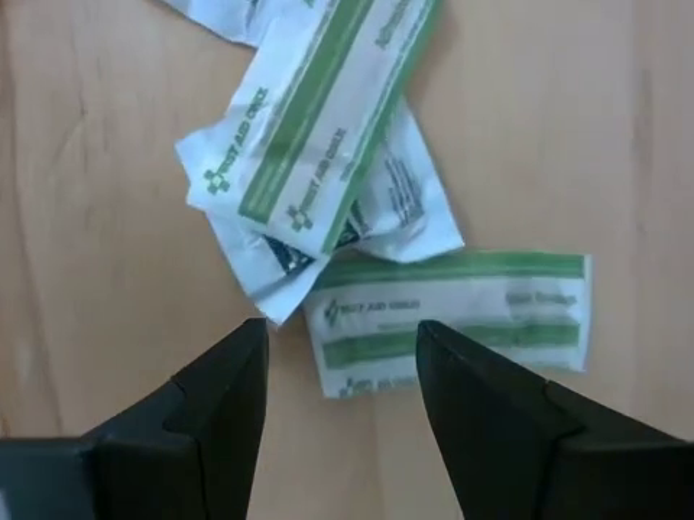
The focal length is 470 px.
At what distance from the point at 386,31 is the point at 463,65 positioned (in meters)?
0.023

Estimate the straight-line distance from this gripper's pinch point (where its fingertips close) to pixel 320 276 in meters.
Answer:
0.018

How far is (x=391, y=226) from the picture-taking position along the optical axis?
118mm

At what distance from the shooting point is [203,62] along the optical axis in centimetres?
10.1

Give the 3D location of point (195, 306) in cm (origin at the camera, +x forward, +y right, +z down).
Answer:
(10.5, -3.5, 1.1)

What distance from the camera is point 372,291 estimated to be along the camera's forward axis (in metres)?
0.119

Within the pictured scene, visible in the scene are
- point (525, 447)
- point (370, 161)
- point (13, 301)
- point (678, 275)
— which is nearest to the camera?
point (525, 447)

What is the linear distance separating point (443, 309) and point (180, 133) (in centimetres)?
7.9

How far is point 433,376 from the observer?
9.3 cm

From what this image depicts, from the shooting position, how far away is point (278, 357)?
11.4cm

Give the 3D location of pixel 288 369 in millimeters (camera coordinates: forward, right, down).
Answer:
(115, -15, 27)

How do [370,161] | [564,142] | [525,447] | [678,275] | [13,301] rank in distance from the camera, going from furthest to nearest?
[678,275]
[564,142]
[370,161]
[13,301]
[525,447]

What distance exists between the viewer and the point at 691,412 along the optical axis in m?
0.166

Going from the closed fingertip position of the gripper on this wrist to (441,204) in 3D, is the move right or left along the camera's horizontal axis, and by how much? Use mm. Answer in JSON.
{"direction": "right", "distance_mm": 24}

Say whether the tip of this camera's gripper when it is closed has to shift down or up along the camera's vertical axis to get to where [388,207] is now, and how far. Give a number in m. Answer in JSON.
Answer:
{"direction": "up", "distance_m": 0.033}

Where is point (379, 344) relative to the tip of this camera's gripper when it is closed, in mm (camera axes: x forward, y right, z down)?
(11, 8, 2)

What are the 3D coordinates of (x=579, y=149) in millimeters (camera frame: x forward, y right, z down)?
(140, 66, -32)

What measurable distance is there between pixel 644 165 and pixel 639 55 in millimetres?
32

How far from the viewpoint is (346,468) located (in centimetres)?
12.3

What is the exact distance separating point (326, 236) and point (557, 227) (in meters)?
0.071

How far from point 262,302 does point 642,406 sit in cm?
13.0

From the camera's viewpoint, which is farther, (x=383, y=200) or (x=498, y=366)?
(x=383, y=200)

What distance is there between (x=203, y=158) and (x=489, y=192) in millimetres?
76

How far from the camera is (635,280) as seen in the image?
0.152 m

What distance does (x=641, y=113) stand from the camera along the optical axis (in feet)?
0.481

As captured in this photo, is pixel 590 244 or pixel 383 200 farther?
pixel 590 244

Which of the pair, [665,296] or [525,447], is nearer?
[525,447]
